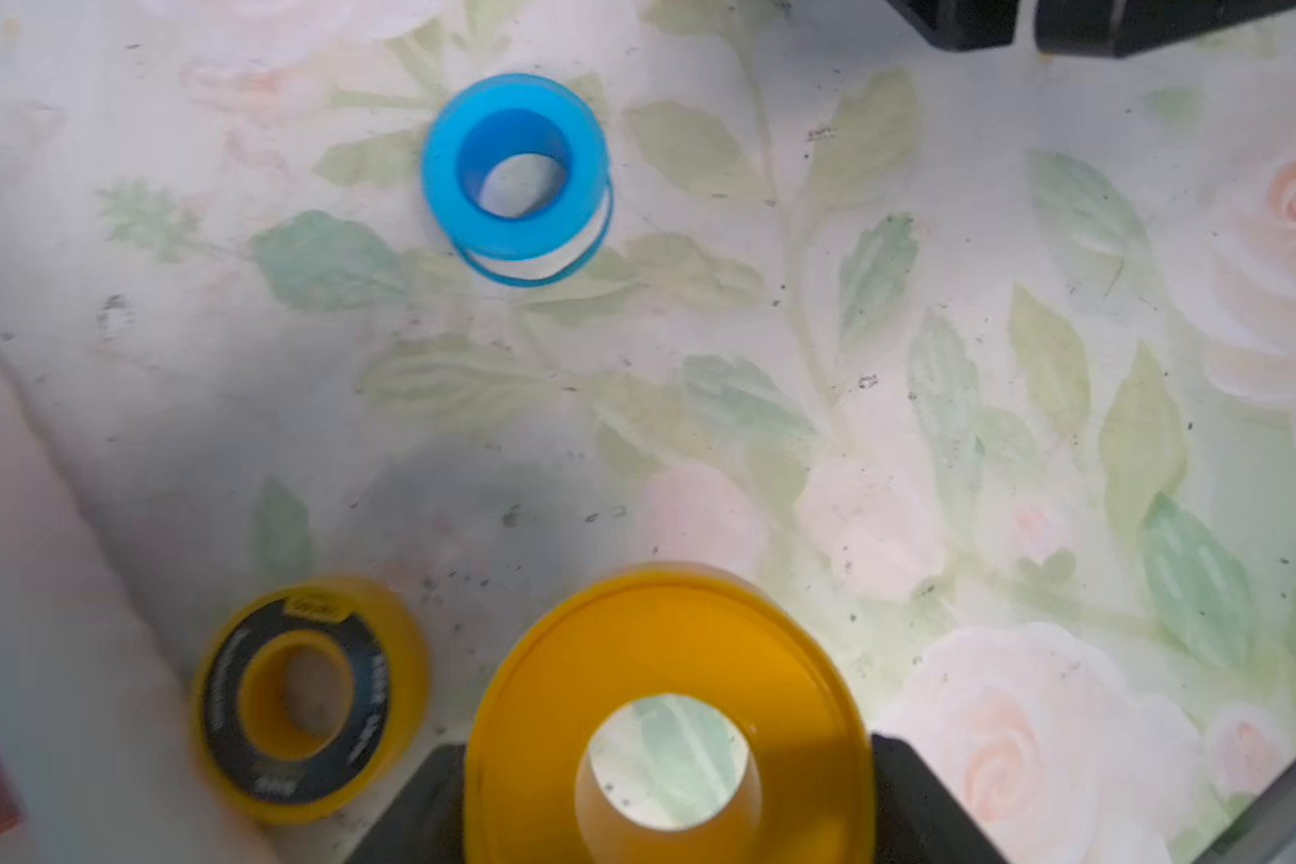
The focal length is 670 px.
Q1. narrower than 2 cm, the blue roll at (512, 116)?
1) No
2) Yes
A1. 1) No

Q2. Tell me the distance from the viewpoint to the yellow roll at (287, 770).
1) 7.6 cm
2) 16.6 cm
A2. 2) 16.6 cm

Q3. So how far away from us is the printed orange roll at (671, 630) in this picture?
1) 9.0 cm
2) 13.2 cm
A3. 1) 9.0 cm

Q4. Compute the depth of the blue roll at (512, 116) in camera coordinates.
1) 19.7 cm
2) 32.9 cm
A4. 1) 19.7 cm

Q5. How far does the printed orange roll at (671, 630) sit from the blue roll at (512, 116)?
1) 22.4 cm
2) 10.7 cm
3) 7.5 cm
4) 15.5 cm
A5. 4) 15.5 cm

